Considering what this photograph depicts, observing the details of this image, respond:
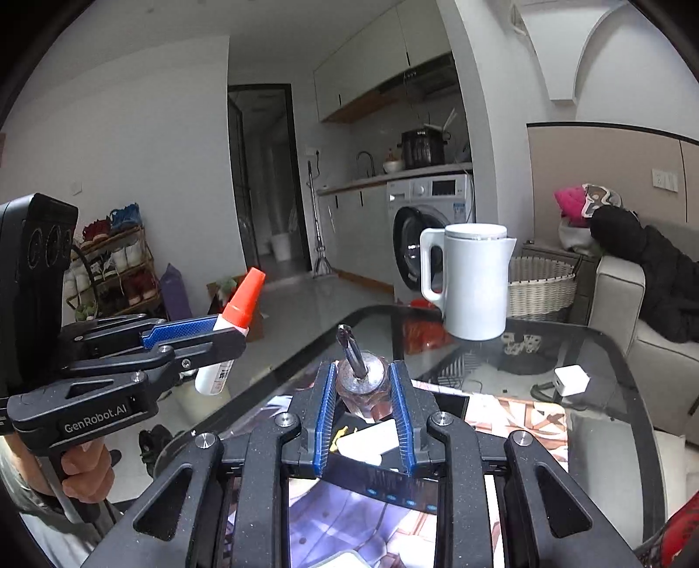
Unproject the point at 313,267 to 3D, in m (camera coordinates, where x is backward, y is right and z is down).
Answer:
(-2.707, -0.490, -0.364)

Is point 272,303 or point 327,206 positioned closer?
point 272,303

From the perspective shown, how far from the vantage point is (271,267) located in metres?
3.260

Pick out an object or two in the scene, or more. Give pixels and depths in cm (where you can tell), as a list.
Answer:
- wicker basket (541, 284): 81.1 cm
- black box (393, 474): 19.3 cm
- stubby screwdriver (360, 380): 11.1 cm
- white kettle (472, 279): 48.7 cm
- small white charger (570, 380): 31.2 cm
- glass table (611, 349)

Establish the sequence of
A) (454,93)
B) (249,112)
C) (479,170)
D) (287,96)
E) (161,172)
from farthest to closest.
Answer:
(249,112), (287,96), (454,93), (161,172), (479,170)

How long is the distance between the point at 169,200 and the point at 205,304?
78.3 centimetres

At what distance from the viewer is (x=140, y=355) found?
3.40 inches

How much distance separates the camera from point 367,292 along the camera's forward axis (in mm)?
2169

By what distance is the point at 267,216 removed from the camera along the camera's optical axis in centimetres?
303.3

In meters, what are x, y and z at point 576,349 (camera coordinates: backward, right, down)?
(-0.410, 0.437, 0.095)

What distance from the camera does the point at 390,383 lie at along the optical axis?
11.1 centimetres

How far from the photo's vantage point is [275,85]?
197.3cm

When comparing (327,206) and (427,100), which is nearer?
(427,100)

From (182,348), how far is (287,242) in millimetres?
3437

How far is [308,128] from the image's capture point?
2.306 meters

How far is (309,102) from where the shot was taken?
7.246 ft

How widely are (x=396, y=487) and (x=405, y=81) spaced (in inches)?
83.38

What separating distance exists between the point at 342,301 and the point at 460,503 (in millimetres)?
2004
